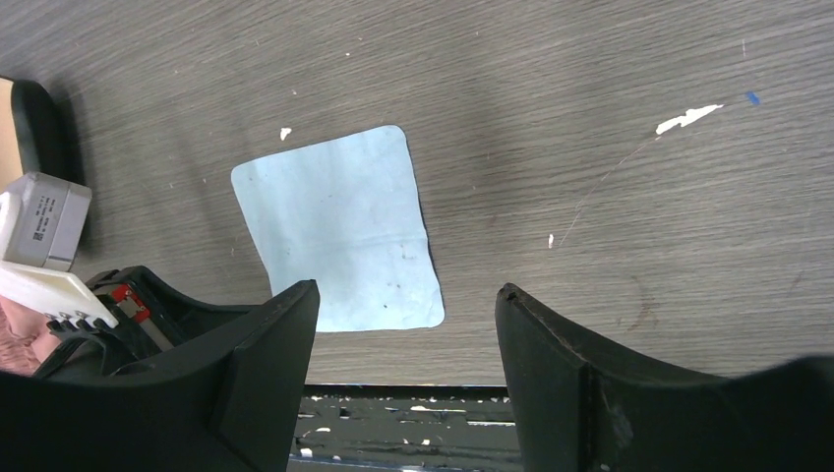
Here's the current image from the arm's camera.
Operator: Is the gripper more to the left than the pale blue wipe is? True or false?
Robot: false
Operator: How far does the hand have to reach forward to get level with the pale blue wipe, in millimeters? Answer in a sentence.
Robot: Looking down the gripper's axis, the fingertips are behind the pale blue wipe by 121 millimetres.
